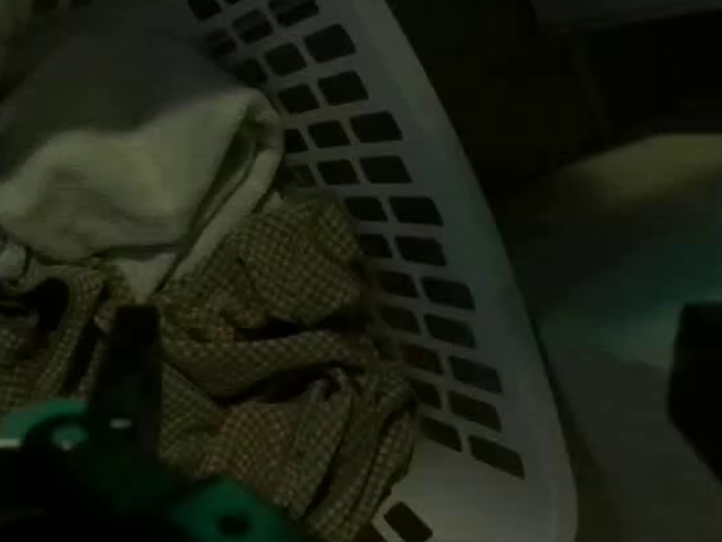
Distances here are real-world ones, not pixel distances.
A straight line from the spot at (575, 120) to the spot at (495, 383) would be 39.5 centimeters long.
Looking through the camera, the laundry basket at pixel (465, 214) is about 65.8 centimeters away.
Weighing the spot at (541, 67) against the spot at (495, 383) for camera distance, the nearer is the spot at (495, 383).
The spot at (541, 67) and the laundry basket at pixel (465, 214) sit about 39.3 centimeters from each other.
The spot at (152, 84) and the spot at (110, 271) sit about 15.4 centimeters from each other.
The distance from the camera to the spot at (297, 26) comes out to 67.5 centimeters.
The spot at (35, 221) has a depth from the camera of 71.3 centimeters.
